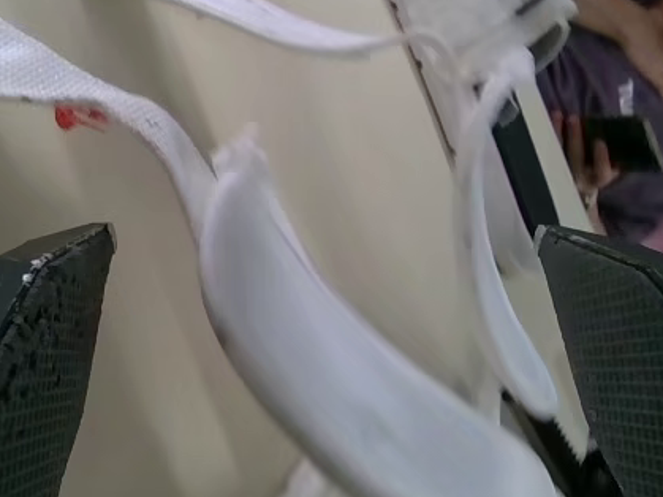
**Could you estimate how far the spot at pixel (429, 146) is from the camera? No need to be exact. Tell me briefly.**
Depth: 30 cm.

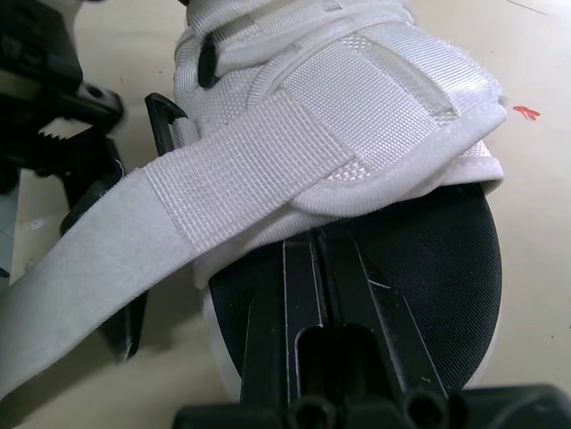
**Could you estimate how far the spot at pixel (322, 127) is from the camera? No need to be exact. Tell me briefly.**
Depth: 9 cm.

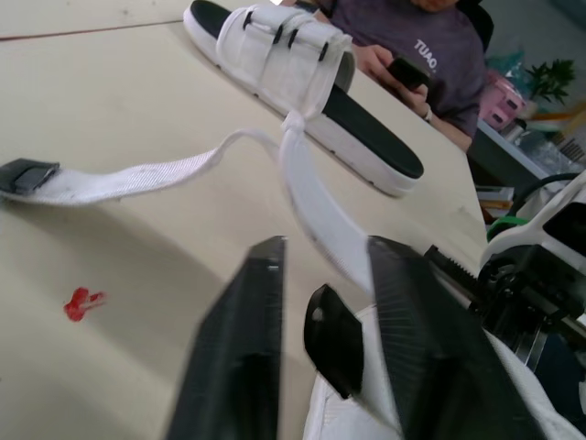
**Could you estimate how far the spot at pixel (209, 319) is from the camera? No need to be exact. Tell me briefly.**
Depth: 7 cm.

